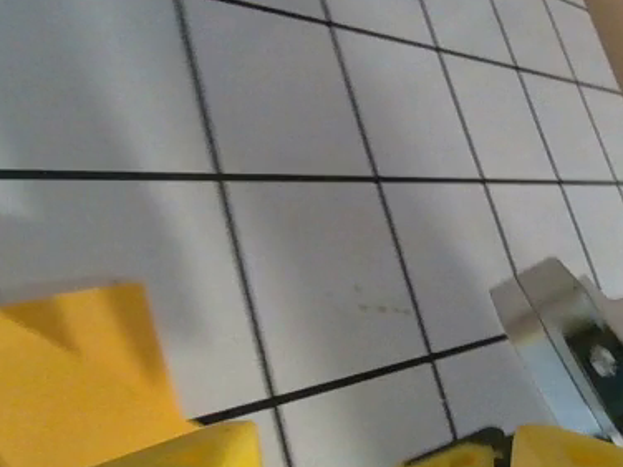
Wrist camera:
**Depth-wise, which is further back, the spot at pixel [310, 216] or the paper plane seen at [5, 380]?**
spot at pixel [310, 216]

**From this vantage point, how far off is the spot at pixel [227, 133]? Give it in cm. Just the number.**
30.7

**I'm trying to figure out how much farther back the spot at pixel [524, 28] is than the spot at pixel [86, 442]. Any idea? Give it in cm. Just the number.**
32.0

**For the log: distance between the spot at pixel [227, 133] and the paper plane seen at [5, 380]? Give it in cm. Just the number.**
14.2

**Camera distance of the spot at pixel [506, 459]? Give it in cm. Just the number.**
21.1

